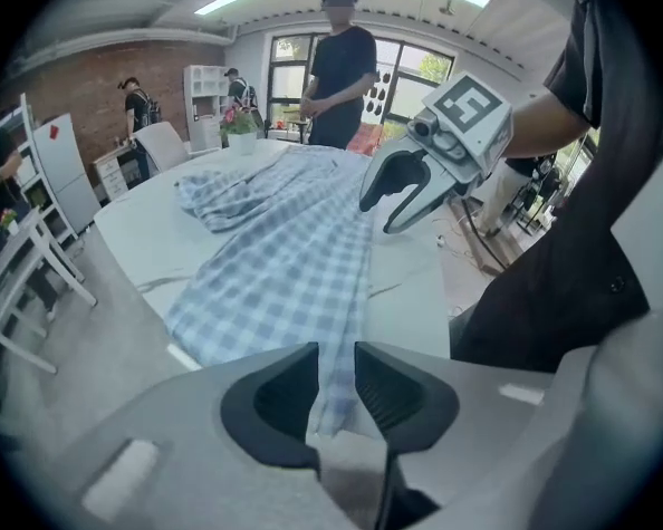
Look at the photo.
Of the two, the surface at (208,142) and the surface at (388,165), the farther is the surface at (208,142).
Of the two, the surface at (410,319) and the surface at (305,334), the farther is the surface at (410,319).
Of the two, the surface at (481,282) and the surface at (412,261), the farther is the surface at (481,282).
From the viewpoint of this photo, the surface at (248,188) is 231 millimeters away.
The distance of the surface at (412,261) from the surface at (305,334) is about 162 millimeters.
